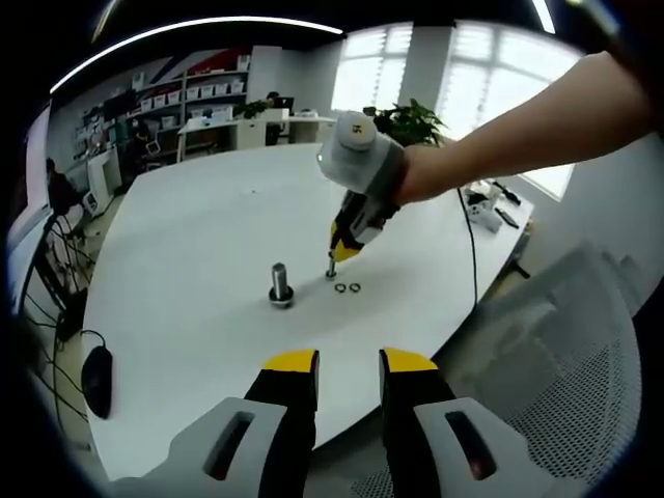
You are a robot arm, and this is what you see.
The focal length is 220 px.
Say which is nearer to the lens: the spot at pixel (426, 306) or the spot at pixel (285, 70).
the spot at pixel (426, 306)
Checking: how far is the spot at pixel (252, 109) from my camera right now? [cm]
approximately 250.6 centimeters
please estimate depth for the spot at pixel (337, 157)
[cm]
approximately 19.0 centimeters
Where along the depth axis is the spot at pixel (249, 181), counting from the camera? [cm]
approximately 64.2 centimeters
Is the camera closer to the spot at pixel (378, 268) than to the spot at pixel (229, 117)? Reply YES or NO.
YES
Straight-line distance, the spot at pixel (249, 181) to the spot at pixel (378, 268)? [cm]
approximately 51.7 centimeters
I want to know how far the spot at pixel (252, 109) is from the spot at pixel (229, 117). [cm]
approximately 36.7 centimeters
